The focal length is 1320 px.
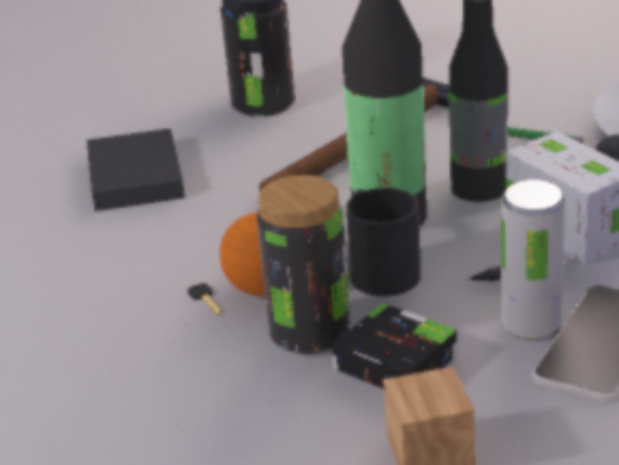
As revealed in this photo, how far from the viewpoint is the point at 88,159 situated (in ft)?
4.739

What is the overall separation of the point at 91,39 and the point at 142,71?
0.454 feet

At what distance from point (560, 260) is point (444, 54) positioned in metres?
0.624

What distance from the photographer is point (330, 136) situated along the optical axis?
150.4 cm

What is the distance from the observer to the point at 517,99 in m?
1.554

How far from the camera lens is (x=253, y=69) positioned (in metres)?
1.521

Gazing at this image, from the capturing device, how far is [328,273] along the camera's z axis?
110.9 cm

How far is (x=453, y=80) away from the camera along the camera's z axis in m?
1.301

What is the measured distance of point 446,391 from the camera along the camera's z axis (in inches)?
39.47

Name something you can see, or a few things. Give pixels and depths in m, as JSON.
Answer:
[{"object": "mug", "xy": [384, 245], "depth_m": 1.190}, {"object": "can", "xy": [532, 260], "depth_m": 1.096}, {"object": "jar", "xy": [303, 262], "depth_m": 1.096}]

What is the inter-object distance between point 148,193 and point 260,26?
24.3 cm

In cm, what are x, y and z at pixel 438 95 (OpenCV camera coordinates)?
(14.9, -16.0, 153.6)

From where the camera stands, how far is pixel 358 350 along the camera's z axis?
3.620 feet

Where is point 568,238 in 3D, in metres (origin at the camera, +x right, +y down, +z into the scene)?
(0.247, 0.006, 1.245)
